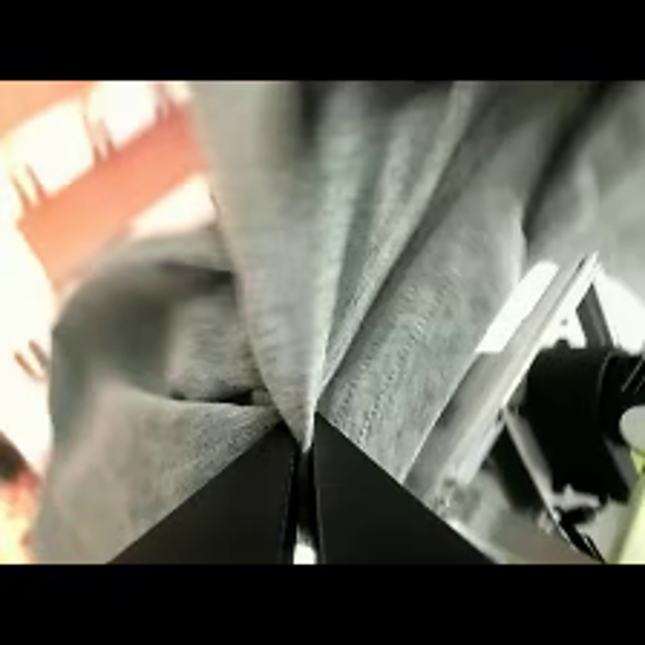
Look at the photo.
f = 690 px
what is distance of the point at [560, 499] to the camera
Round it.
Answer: Close to 70 centimeters.
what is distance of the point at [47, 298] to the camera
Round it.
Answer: Close to 36 centimeters.
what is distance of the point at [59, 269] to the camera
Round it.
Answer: Close to 36 centimeters.
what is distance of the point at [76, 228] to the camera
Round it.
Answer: Close to 36 centimeters.
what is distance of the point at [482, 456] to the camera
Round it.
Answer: Close to 61 centimeters.
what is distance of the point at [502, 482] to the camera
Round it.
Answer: Close to 65 centimeters.
